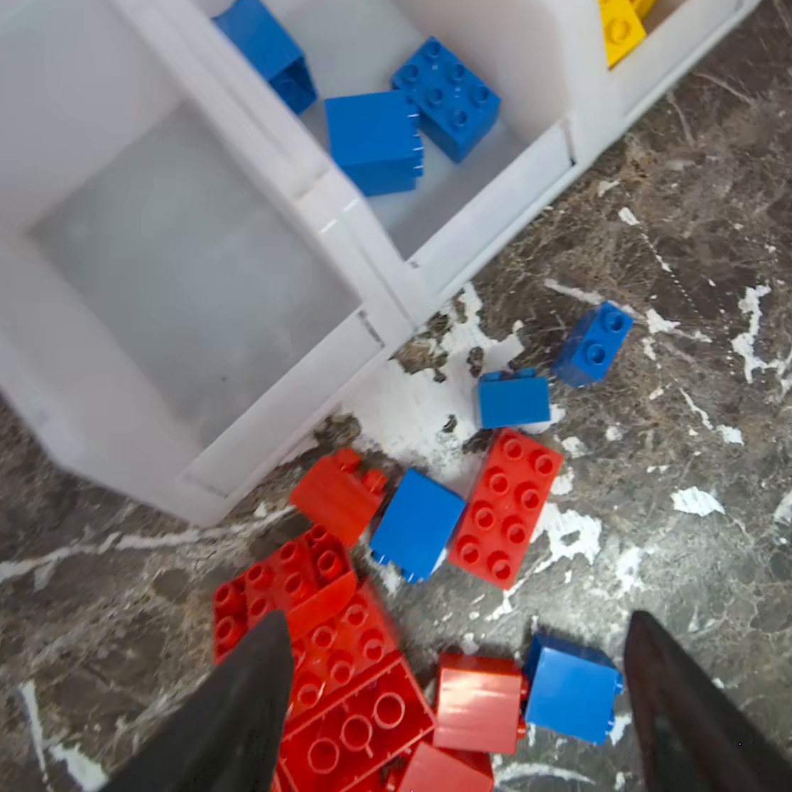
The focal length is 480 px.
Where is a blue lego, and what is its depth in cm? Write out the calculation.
Location: (459, 106)
Edges: (407, 62), (484, 136)
Size in the image = √((484 - 407)² + (136 - 62)²) = 107 px
True size ≈ 5.1 cm
Distance from the camera = focal length · true size / size in the image = 480 · 5.1 / 107 = 22.9 cm
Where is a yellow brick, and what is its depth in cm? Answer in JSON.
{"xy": [625, 33], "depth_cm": 21.5}
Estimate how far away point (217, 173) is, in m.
0.25
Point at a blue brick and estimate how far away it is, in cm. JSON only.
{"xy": [426, 509], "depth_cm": 22.2}
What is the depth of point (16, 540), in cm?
22.6
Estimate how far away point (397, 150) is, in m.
0.22
